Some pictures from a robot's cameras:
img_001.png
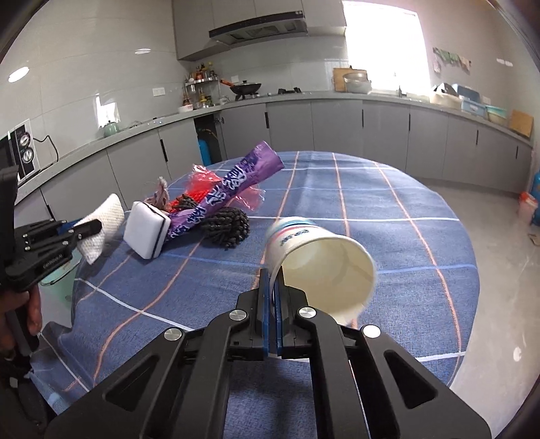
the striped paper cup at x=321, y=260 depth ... 0.5 ft
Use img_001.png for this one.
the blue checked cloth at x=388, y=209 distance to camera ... 0.8 ft
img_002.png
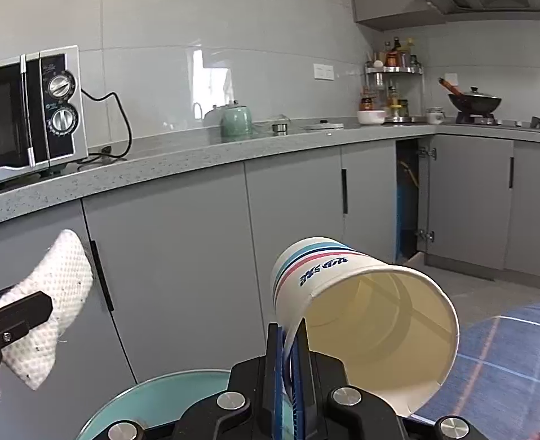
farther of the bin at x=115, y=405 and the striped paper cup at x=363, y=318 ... The bin
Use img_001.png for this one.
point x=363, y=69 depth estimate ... 5.2 ft
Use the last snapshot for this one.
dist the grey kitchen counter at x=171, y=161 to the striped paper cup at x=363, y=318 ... 1.9 ft
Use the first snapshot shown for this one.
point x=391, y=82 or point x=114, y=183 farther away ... Point x=391, y=82
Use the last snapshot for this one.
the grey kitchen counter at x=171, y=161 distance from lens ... 2.2 ft
